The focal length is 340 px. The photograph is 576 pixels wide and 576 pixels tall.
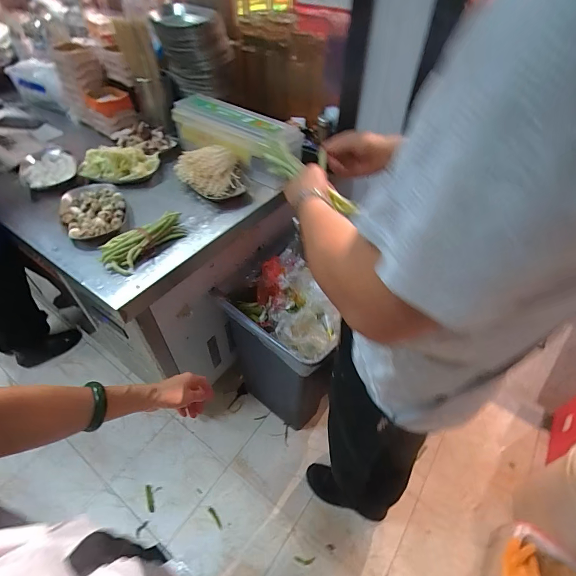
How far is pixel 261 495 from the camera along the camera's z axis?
119.2 cm

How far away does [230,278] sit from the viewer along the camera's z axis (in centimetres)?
107.2

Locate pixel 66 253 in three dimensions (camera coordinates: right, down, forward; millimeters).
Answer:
(-539, -83, 826)

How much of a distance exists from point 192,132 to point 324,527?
54.19 inches

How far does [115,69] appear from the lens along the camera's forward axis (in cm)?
114.3

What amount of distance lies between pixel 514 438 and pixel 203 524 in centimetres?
119.3

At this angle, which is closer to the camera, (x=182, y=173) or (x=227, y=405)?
(x=182, y=173)

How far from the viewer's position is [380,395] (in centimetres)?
55.6

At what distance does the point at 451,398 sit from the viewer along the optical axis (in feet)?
1.635

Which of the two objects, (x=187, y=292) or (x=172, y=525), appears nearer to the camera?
(x=187, y=292)

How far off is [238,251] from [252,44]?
71.7 cm

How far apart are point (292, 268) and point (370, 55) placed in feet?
2.193

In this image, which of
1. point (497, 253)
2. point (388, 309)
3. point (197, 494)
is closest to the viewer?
point (497, 253)

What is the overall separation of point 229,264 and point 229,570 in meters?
0.942

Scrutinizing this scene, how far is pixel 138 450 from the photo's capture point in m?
1.279

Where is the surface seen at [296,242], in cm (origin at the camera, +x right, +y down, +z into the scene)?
(2.7, -14.8, 110.1)

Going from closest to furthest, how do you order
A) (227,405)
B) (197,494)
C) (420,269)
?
(420,269) < (197,494) < (227,405)

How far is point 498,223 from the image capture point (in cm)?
19.7

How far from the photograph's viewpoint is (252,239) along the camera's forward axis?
107.3 centimetres

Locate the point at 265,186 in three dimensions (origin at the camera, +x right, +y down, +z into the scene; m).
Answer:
(-0.070, -0.321, 1.075)

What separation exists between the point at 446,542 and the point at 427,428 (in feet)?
2.821

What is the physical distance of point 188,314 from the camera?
38.51 inches
